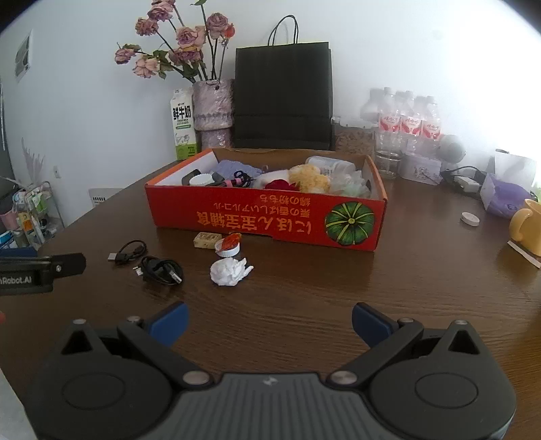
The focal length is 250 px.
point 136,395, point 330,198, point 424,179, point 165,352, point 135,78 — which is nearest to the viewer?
point 136,395

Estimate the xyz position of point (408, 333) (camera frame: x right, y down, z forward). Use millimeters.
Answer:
(48, 31, 74)

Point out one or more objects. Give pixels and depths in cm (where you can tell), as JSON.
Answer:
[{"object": "purple tissue pack", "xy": [503, 196]}, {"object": "orange cardboard box", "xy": [270, 220], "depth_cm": 30.8}, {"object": "crumpled white tissue", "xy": [229, 270], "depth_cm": 25.1}, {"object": "white lid", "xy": [470, 218], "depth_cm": 35.7}, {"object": "bundled black cable", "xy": [162, 270]}, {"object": "yellow mug", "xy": [527, 226]}]

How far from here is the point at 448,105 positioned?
1.634 feet

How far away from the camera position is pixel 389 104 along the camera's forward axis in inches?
21.44

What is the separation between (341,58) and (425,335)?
0.73 metres

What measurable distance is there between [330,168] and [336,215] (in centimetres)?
15.5

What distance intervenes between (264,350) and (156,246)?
22.0 cm

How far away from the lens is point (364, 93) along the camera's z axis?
574 millimetres

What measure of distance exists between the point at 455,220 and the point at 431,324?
0.28m

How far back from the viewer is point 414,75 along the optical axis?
491 mm

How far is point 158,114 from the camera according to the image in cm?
77.9

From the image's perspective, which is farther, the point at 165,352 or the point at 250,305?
the point at 250,305

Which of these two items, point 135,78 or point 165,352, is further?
point 135,78

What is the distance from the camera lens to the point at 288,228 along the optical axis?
12.16 inches

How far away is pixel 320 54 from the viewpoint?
46.0 cm

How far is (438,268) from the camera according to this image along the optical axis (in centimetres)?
26.3

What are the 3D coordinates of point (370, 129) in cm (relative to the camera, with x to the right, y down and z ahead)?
(24.2, -28.0, 53.6)
